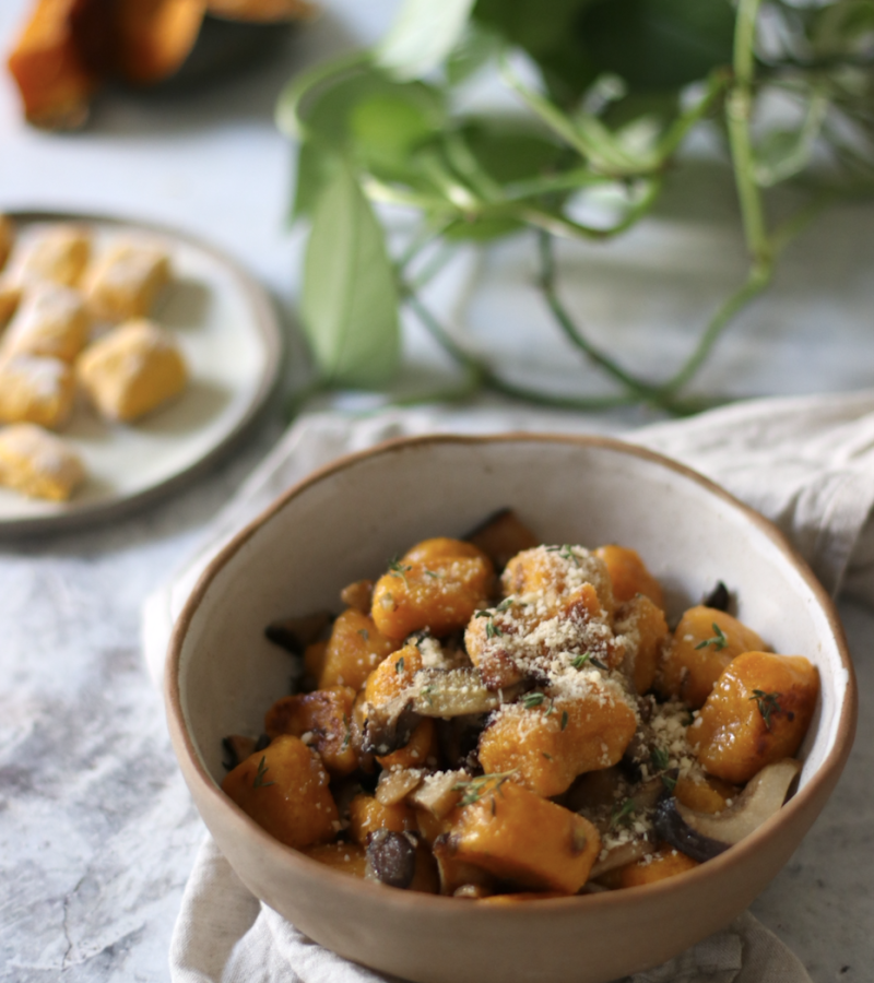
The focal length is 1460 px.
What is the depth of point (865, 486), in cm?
47.0
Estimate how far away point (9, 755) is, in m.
0.478
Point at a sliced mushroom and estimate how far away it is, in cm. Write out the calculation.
Pixel: (729, 819)
Endpoints: (666, 841), (800, 770)
Size in pixels = sqrt((800 - 666)^2 + (841 - 770)^2) = 152 px
Physical size: about 4.0 cm
Distance from the camera = focal length * physical size / size in pixels = 1460 * 4.0 / 152 = 38.4 cm
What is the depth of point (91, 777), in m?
0.473
